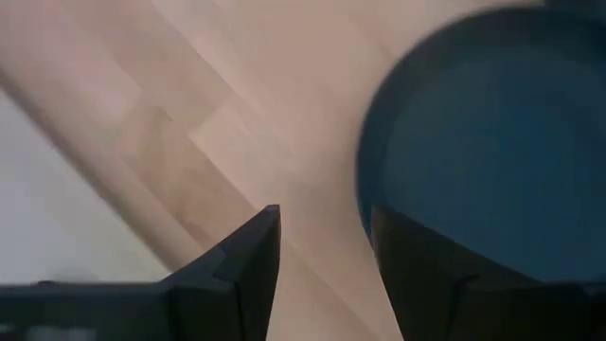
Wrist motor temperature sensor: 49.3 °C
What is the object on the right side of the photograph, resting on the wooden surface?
It appears to be a plate.

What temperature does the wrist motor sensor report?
49.3 °C

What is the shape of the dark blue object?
Round, with a curved rim

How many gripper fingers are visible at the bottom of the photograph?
Two gripper fingers are visible.

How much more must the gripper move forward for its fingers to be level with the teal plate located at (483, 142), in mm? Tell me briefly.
Estimated 99 millimeters.

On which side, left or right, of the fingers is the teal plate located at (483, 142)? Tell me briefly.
Right, that's it.

